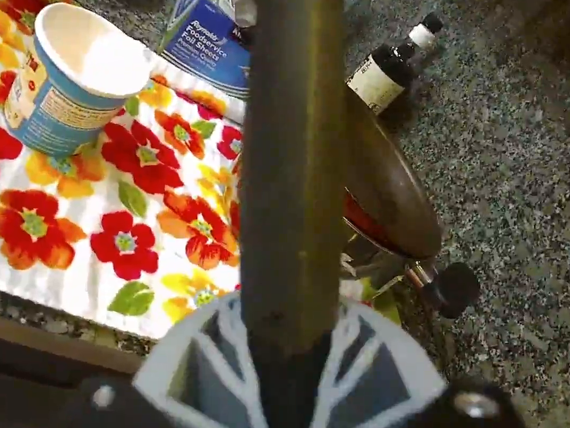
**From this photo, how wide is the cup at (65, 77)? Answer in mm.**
Maybe 73 mm.

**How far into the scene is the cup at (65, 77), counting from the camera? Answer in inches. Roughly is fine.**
Around 13 in.

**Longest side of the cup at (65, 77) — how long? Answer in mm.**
It comes to about 113 mm.

